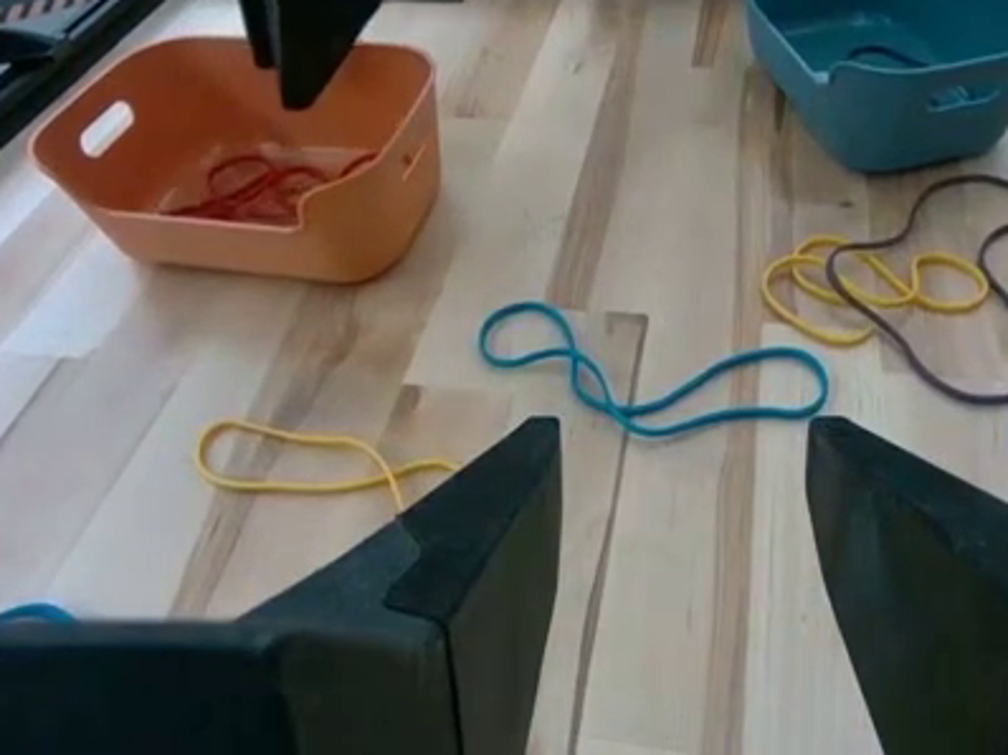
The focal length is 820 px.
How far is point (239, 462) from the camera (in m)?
0.286
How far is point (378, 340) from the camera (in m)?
0.322
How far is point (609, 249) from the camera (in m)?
0.350
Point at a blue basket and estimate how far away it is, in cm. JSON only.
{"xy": [905, 36], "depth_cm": 44.3}
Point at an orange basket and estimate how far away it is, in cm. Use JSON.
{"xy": [176, 120], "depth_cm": 39.1}
